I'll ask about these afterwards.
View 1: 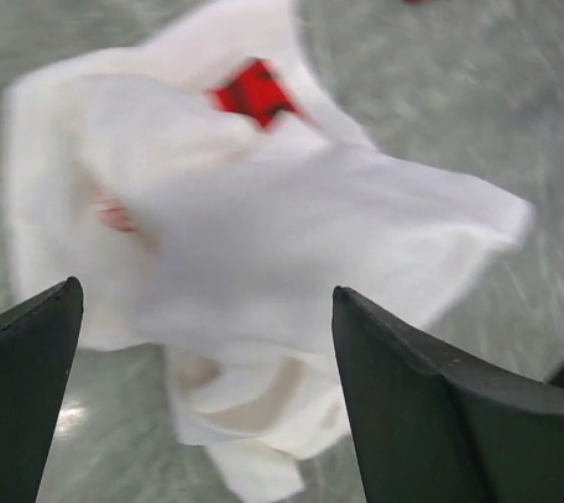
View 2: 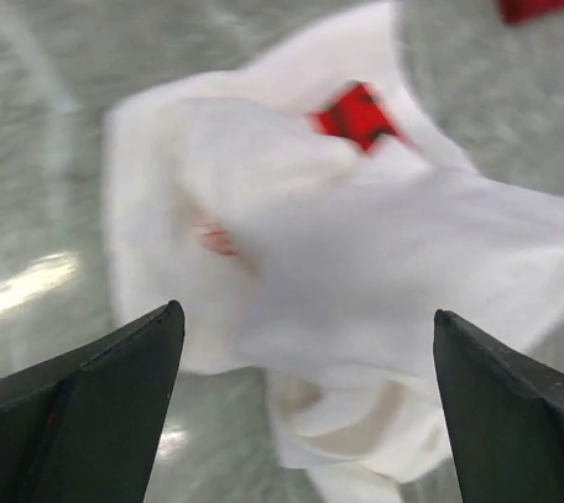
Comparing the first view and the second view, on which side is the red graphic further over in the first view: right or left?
left
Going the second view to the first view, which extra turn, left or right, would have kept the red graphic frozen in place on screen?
left
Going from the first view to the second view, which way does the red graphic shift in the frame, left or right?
right
